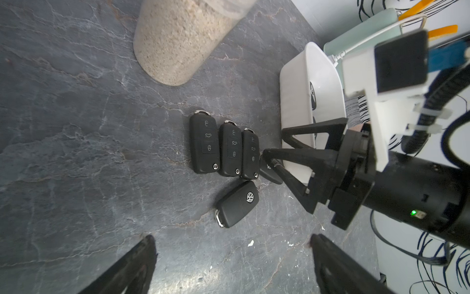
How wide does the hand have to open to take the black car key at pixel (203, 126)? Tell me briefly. About 33 millimetres.
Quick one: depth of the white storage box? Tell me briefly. Depth: 266 millimetres.
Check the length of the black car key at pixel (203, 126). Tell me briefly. I'd say 69 millimetres.
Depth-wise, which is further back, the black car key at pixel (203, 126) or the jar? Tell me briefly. The black car key sits farther back.
